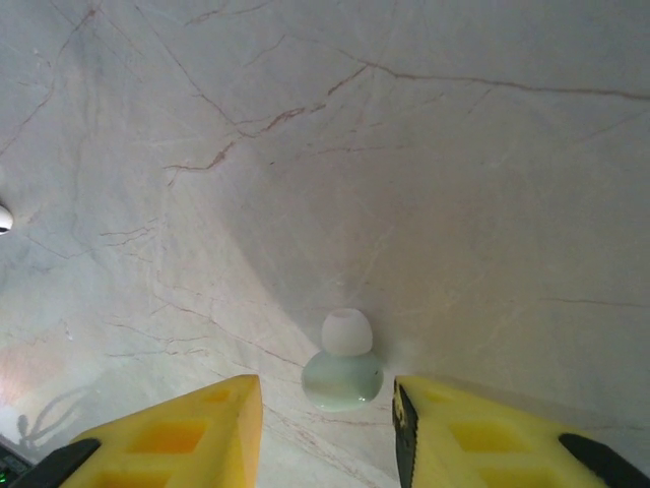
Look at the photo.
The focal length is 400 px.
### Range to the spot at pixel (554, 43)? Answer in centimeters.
5.9

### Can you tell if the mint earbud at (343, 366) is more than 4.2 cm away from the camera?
yep

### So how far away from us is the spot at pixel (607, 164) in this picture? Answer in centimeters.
6.1

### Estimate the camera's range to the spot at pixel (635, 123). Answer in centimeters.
5.8

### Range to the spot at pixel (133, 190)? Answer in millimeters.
127

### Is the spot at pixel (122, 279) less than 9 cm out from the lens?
nope

